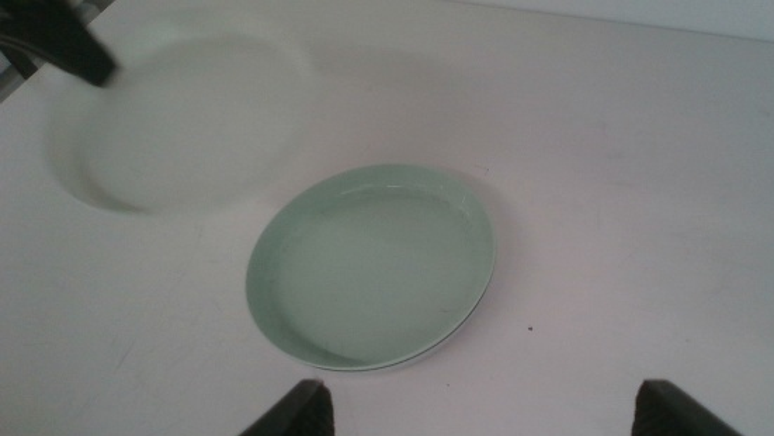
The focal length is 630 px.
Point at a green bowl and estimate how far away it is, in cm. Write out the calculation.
Position in the image: (374, 267)
Edge pixels: (258, 324), (484, 211)
Apparent span = √((484 - 258)² + (324 - 211)²) = 253 px
Actual span ≈ 18.5 cm
Distance = focal length · actual span / apparent span = 630 · 18.5 / 253 = 46.1 cm
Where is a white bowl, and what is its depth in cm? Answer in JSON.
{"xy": [177, 127], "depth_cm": 59.5}
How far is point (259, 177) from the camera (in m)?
0.545
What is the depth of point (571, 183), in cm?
51.6
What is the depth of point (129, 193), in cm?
55.7
